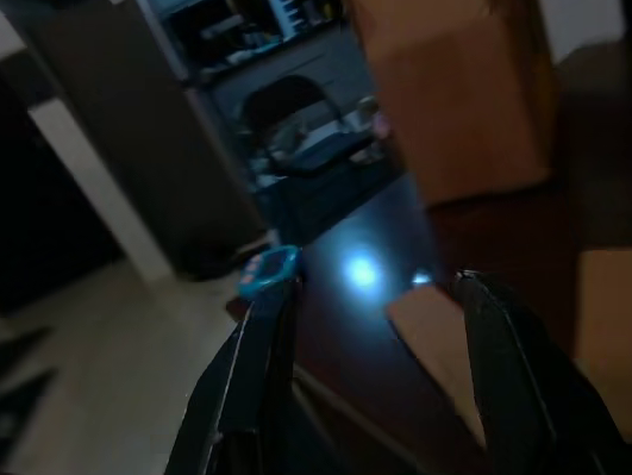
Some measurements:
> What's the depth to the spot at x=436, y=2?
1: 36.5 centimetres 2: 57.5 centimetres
1
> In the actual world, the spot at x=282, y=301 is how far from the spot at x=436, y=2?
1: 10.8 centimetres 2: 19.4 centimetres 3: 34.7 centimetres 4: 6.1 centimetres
3
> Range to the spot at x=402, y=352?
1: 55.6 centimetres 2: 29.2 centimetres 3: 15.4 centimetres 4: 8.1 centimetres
2
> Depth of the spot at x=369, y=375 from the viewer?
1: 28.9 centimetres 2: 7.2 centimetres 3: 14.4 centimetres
1
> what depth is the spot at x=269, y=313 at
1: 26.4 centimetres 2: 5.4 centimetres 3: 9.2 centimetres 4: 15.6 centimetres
3
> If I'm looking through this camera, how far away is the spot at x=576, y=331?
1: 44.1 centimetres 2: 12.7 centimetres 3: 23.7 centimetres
3
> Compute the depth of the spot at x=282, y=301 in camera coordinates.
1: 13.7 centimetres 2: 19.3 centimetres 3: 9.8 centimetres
3
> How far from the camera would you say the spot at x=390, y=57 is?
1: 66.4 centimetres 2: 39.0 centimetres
2
